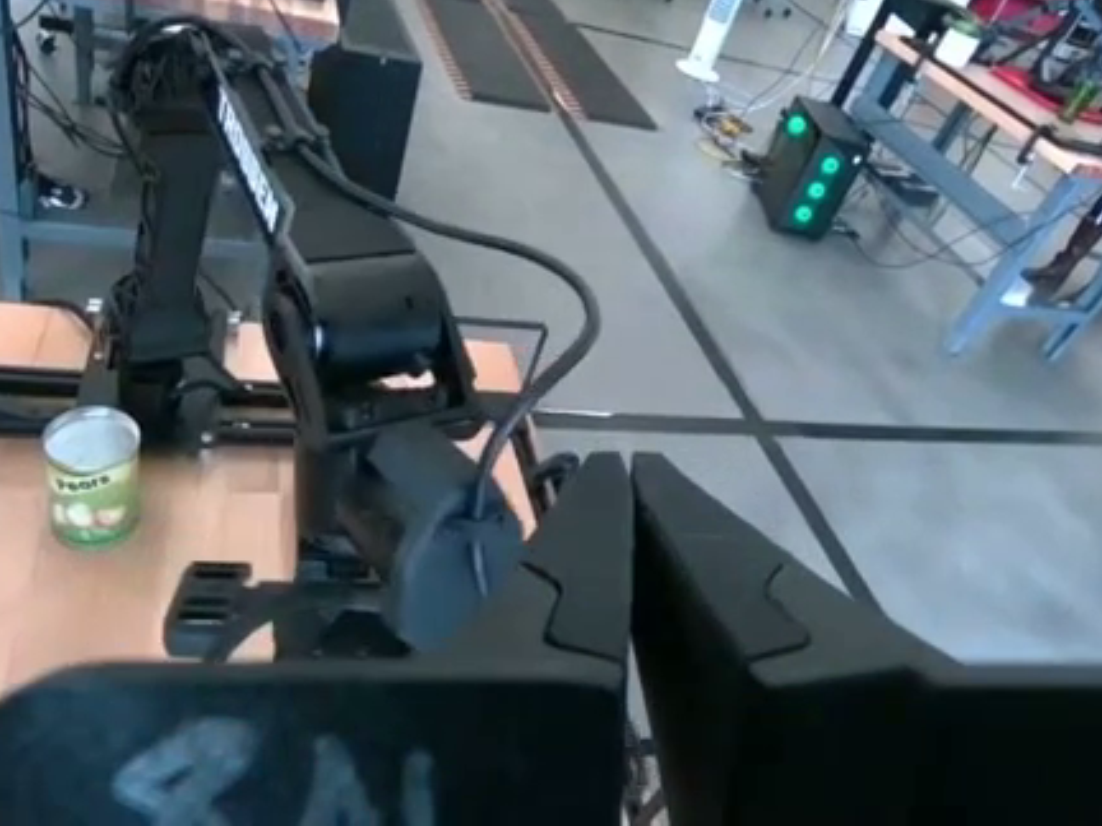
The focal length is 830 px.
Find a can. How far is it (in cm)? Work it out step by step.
Pixel: (93, 434)
Edges: (90, 406), (90, 546)
Apparent size = 546 − 406 = 140 px
Actual size ≈ 11.6 cm
Depth = focal length × actual size / apparent size = 830 × 11.6 / 140 = 68.8 cm
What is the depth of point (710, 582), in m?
0.071
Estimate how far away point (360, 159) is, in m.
2.788
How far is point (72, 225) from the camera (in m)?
2.106
